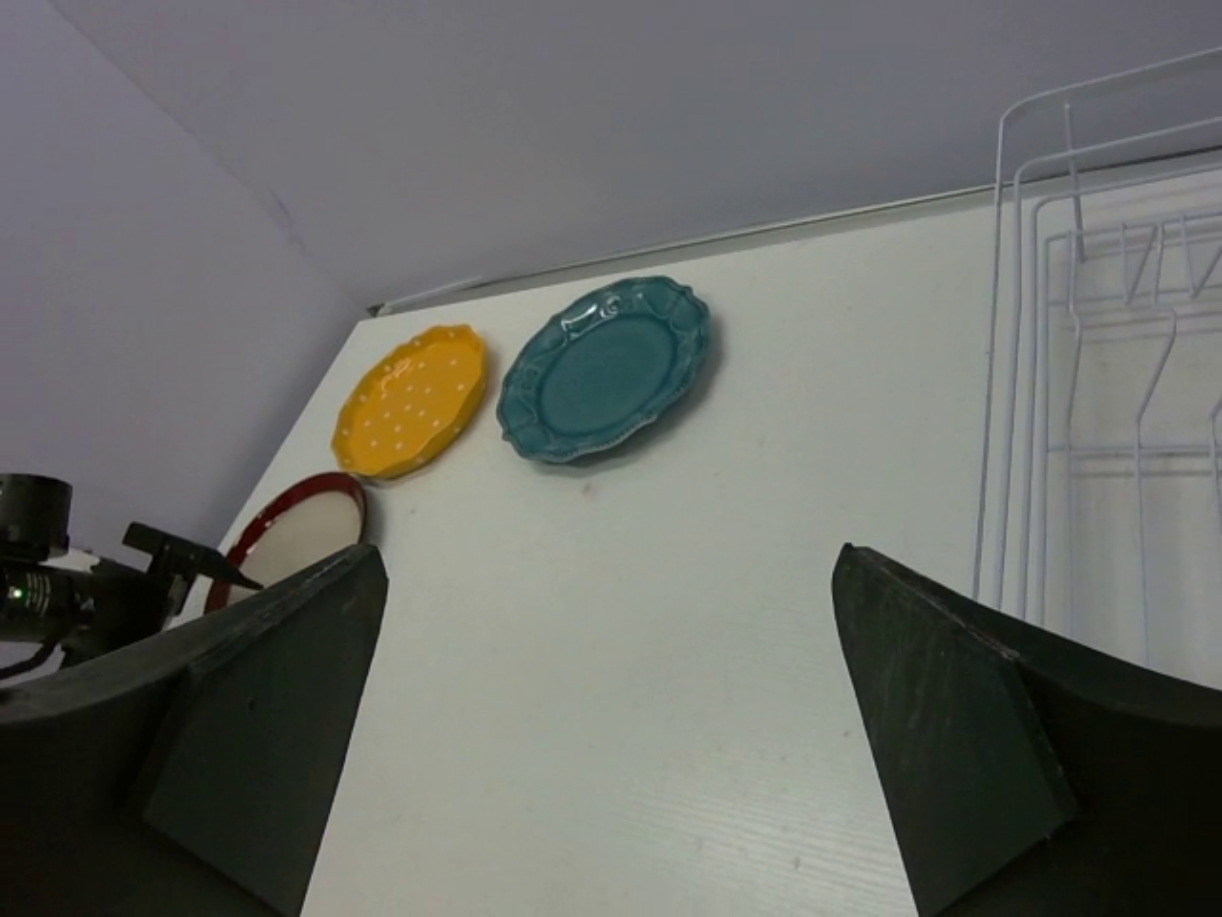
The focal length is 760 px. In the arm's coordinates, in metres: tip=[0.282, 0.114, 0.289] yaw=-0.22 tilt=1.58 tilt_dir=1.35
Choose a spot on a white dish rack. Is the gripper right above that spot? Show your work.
White dish rack: pixel (1100, 469)
Where the gripper would land: (913, 873)
Gap right in the image ≈ 0.146 m
Gap up in the image ≈ 0.180 m
Image right, in the arm's axes = (cos(yaw), sin(yaw)) = (cos(-0.22), sin(-0.22)) = (0.976, -0.218)
Image up, in the arm's axes = (-sin(yaw), cos(yaw)) = (0.218, 0.976)
Move = gap right × image right + gap up × image up = 0.146 × (0.976, -0.218) + 0.180 × (0.218, 0.976) = (0.182, 0.144) m
Target = tip + move = (0.282, 0.114) + (0.182, 0.144) = (0.464, 0.258) m
Distance to move = √(0.182² + 0.144²) = 0.232 m
Lined up (within 0.02 m)? 0.232 ≥ 0.02, so no
